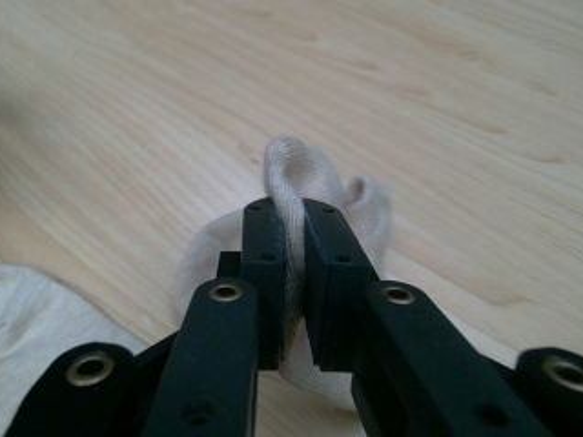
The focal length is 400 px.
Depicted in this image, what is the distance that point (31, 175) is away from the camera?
0.184m

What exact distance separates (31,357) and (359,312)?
130 mm

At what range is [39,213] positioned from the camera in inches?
6.79

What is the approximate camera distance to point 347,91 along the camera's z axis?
0.244 meters

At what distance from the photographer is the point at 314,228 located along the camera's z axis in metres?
0.087

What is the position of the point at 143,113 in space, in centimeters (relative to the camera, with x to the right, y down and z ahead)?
(-8.4, -5.9, 21.6)

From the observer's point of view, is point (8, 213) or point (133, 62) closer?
point (8, 213)

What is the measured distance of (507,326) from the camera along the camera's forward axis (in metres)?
0.167

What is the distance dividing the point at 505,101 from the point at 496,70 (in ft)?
0.104

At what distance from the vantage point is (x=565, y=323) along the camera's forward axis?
171 millimetres

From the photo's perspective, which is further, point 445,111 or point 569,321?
point 445,111

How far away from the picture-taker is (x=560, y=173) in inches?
8.75

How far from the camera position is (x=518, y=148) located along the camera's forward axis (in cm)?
23.0

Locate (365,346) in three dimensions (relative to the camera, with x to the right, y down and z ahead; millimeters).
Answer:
(13, 23, 74)

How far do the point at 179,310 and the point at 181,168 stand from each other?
75 millimetres

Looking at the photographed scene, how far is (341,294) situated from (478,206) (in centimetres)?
15.3

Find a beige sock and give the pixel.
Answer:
(299,173)

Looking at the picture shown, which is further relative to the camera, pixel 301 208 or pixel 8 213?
pixel 8 213
